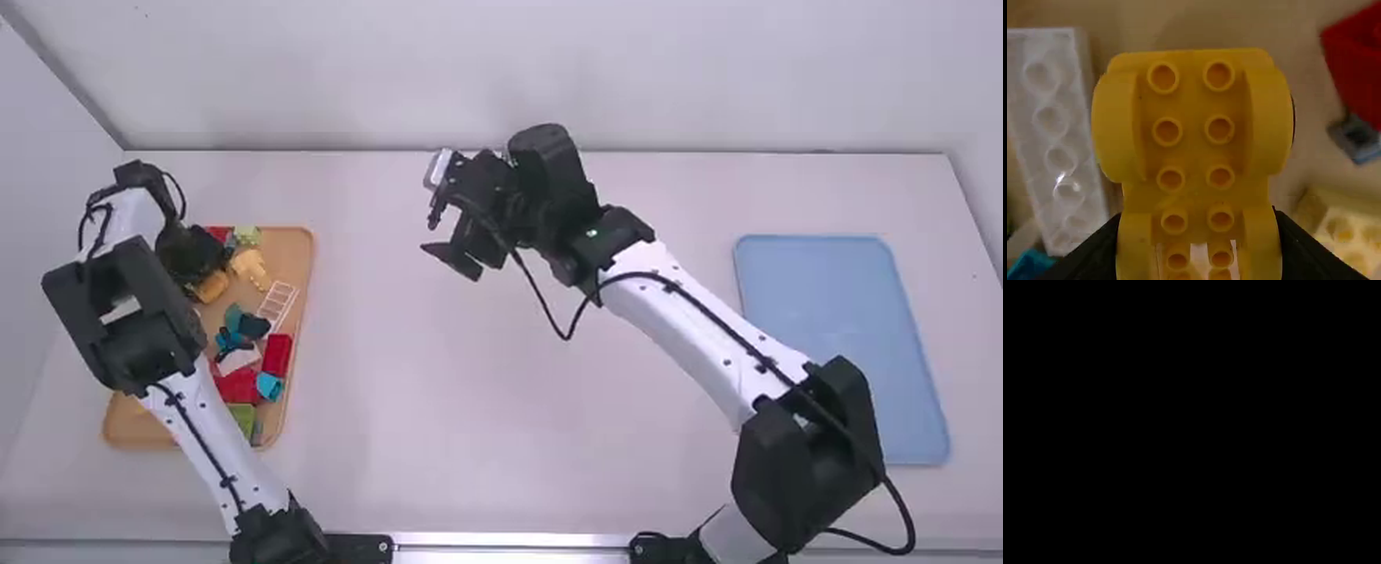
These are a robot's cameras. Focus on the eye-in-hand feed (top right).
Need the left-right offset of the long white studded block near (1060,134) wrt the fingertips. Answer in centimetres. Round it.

left: 6 cm

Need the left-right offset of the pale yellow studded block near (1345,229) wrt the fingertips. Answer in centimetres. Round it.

right: 6 cm

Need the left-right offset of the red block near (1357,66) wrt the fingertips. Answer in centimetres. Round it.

right: 5 cm

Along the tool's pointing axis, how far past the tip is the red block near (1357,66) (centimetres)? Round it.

1 cm

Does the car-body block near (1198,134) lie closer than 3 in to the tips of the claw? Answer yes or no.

yes

